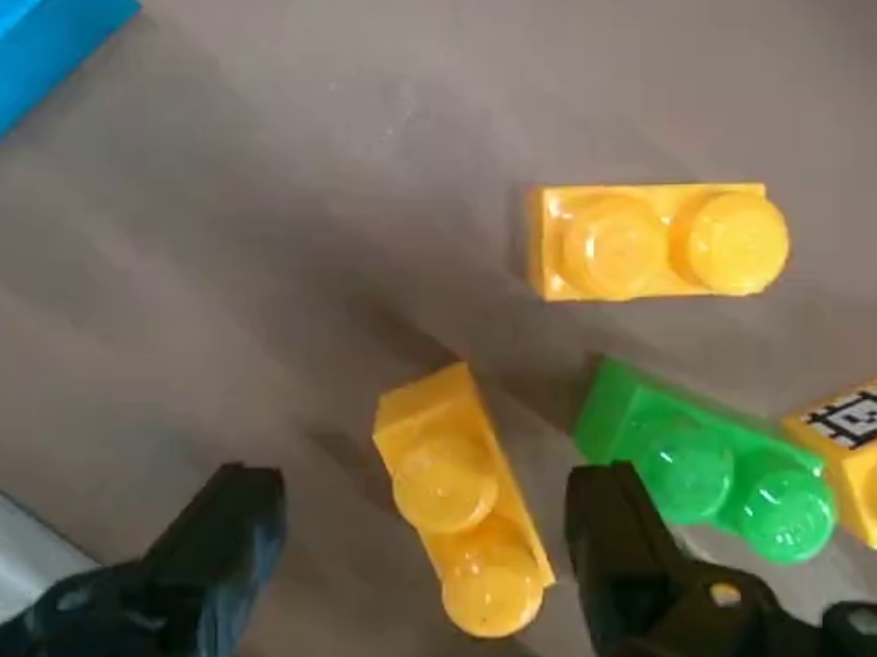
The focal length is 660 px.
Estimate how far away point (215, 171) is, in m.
0.20
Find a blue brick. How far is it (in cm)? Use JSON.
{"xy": [17, 2], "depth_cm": 16.0}
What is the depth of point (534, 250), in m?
0.19
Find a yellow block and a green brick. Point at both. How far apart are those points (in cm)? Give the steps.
Yellow block: at (454, 487), depth ≈ 16.5 cm
Green brick: at (712, 470), depth ≈ 16.9 cm
Difference across the image ≈ 6.6 cm
Depth difference = 16.9 - 16.5 = 0.4 cm
Total distance = √(difference across the image² + depth difference²) = √(6.6² + 0.4²) = 6.6 cm
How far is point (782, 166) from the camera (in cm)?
21.8
